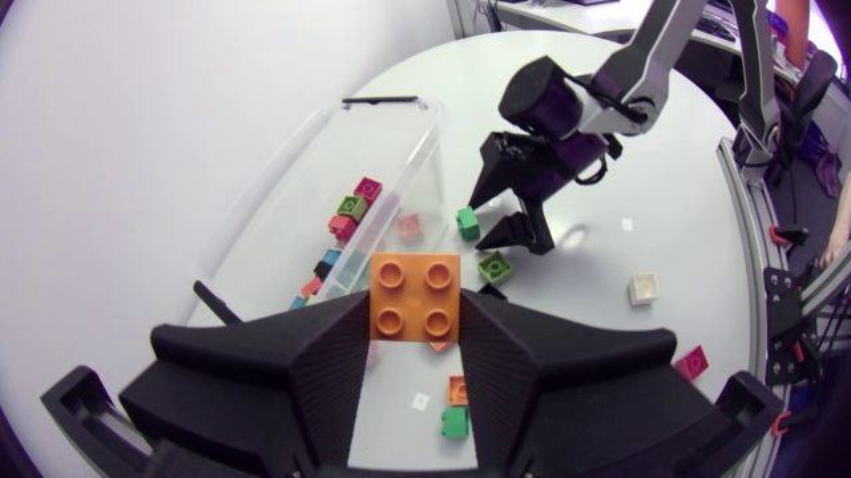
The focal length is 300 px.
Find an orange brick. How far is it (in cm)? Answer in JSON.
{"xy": [415, 284], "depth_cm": 10.1}
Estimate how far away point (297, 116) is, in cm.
64.0
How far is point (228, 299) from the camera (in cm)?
25.3
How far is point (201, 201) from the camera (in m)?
0.464
